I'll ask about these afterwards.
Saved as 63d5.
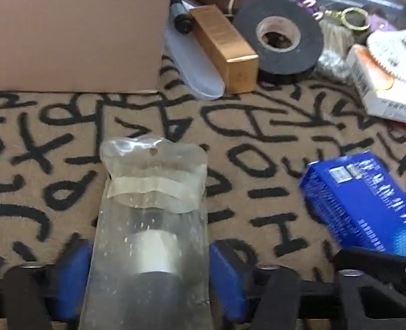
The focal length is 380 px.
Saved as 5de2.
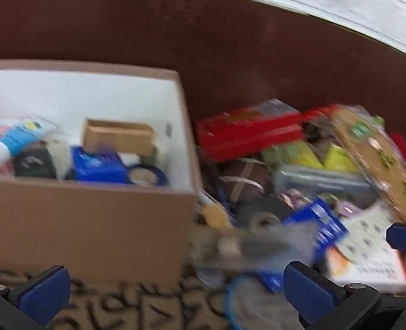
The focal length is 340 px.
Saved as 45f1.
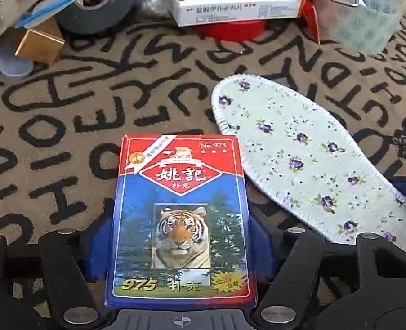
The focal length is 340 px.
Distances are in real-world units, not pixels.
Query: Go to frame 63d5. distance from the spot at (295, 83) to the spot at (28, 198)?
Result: roughly 8.9 inches
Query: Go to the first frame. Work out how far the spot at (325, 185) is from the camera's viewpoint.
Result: 7.8 inches or so.
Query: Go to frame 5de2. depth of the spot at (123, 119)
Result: The depth is 18.8 inches.
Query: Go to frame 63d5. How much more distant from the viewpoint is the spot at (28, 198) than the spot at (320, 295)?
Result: Looks like 2.9 inches.
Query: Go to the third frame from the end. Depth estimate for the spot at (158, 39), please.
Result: 8.4 inches from the camera.
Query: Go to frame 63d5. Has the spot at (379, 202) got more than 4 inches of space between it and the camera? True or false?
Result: True.
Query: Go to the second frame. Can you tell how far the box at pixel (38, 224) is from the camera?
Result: It's 9.4 inches away.
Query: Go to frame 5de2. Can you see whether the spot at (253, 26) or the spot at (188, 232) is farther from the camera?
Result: Looks like the spot at (253, 26).
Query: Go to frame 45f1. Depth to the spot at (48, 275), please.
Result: The spot at (48, 275) sits about 3.0 inches away.
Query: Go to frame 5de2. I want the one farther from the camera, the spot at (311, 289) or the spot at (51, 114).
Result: The spot at (51, 114) is the farther one.
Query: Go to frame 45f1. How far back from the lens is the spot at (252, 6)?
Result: It's 9.5 inches away.
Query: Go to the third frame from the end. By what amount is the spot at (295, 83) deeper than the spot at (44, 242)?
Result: Estimated 5.8 inches.
